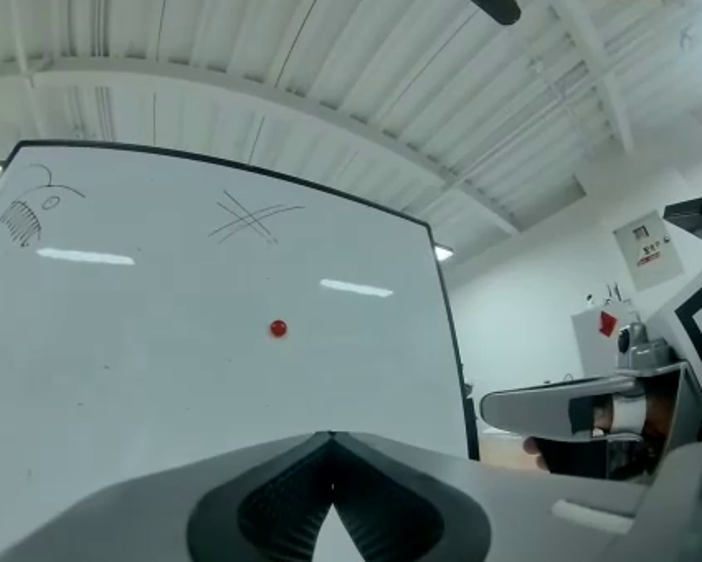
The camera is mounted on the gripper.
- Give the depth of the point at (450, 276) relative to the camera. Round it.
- 153in
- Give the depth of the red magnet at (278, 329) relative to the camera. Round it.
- 17in
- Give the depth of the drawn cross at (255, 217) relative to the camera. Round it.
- 20in
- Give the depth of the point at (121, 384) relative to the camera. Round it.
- 10in
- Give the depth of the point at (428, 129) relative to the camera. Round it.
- 73in
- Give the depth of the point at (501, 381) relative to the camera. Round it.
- 115in
